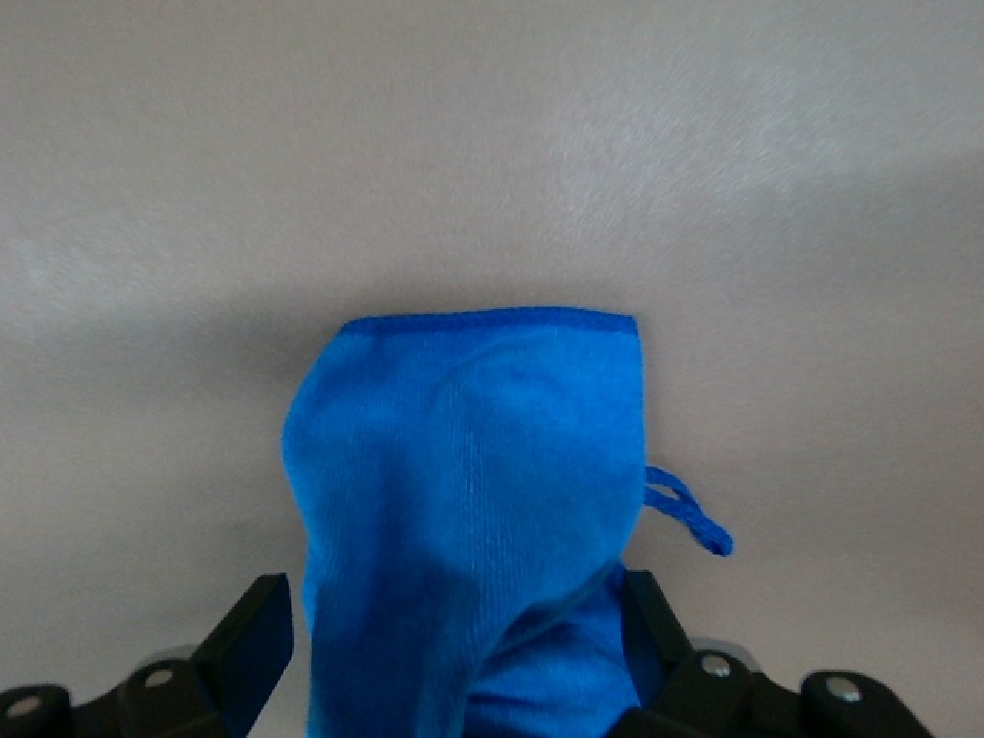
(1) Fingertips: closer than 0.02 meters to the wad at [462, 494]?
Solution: no
